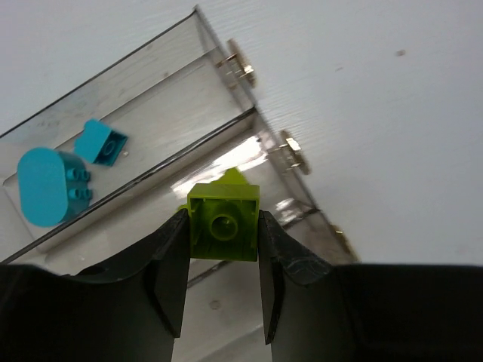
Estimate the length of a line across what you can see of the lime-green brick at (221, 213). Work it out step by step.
Actual span: about 3.1 cm
Edges: (189, 213), (257, 215)
Span in the image = sqrt((257 - 189)^2 + (215 - 213)^2) = 68 px
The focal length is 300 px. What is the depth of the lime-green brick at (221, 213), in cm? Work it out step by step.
Distance from the camera = focal length * actual span / span in the image = 300 * 3.1 / 68 = 13.7 cm
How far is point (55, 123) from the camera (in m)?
0.229
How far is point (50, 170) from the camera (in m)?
0.231
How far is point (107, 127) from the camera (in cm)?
23.1
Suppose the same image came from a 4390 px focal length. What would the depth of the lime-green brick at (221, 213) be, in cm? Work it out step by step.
Distance from the camera = focal length * actual span / span in the image = 4390 * 3.1 / 68 = 200.1 cm
